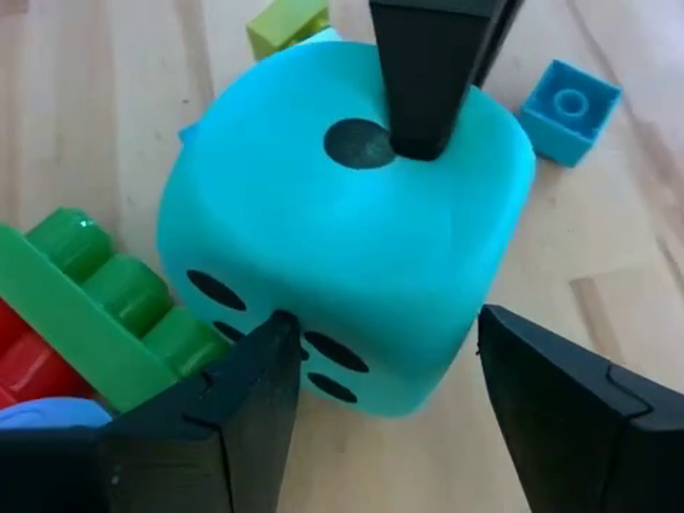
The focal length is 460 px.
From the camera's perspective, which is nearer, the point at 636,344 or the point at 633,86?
the point at 636,344

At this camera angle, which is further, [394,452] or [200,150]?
[394,452]

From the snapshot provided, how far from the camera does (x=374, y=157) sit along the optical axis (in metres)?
0.10

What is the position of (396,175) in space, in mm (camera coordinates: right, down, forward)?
(12, -17, 101)

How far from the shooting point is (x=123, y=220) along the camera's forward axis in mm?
205

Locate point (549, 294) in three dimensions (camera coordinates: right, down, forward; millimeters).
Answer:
(85, 15, 187)

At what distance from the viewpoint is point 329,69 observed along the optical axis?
112 millimetres

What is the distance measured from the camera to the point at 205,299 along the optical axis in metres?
0.12

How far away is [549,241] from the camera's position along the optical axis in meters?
0.20

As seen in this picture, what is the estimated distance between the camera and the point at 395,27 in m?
0.09

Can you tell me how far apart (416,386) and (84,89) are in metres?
0.22

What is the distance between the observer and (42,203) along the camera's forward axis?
209 mm

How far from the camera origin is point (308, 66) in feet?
0.37

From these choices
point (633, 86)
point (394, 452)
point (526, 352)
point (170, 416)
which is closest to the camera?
point (170, 416)

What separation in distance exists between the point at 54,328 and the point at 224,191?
0.09m

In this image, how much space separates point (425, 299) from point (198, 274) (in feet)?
0.17

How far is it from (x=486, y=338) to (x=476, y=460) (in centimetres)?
8.8

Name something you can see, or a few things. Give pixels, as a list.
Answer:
- green brick (89,291)
